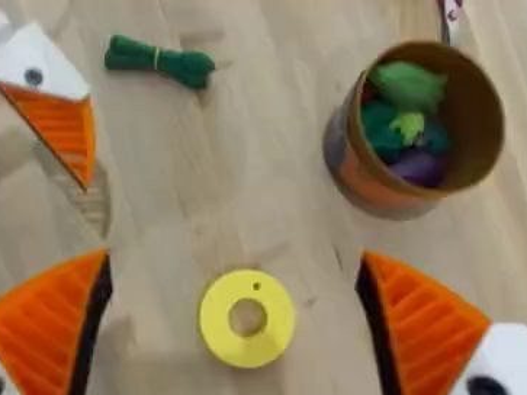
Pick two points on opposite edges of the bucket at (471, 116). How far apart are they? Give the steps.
Real span ~ 15.2 cm
Opposite edges: (355, 193), (479, 69)
Span in the image = sqrt((479 - 355)**2 + (193 - 69)**2) = 175 px
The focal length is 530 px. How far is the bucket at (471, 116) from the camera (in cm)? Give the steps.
Depth = focal length * real span / span in the image = 530 * 15.2 / 175 = 46.0 cm
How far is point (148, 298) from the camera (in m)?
0.483
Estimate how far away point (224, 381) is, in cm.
48.6
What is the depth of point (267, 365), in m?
0.496
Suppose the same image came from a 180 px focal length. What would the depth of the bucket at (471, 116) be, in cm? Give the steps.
Depth = focal length * real span / span in the image = 180 * 15.2 / 175 = 15.6 cm
